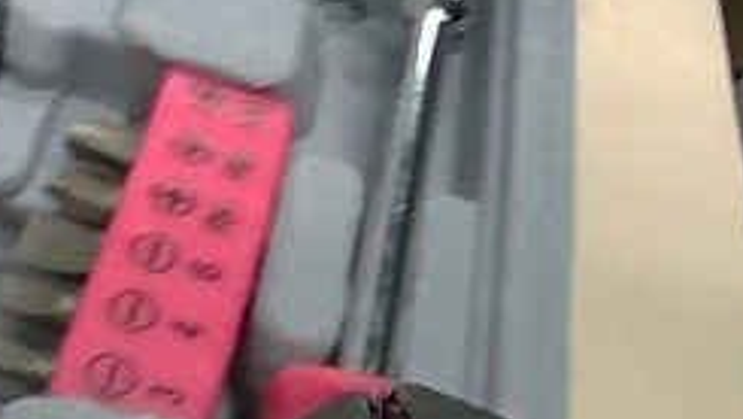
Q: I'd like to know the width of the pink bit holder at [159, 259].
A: Maybe 1.6 cm.
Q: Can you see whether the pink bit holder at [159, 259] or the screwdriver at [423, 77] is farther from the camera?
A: The screwdriver, I'd say.
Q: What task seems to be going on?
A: The gripper seems to be picking up or putting away a tool in a grey molded case.
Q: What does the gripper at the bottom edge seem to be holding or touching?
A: A pink object
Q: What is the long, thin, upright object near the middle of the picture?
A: A shiny metal rod
